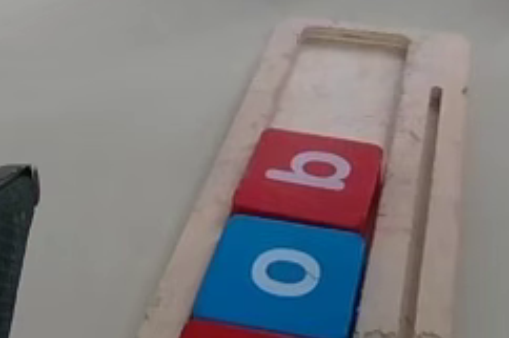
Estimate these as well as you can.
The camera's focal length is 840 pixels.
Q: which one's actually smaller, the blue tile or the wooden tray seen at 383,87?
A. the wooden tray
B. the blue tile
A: B
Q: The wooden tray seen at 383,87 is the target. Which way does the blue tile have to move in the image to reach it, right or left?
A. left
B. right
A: B
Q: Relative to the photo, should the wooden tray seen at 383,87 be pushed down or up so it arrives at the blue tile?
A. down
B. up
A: A
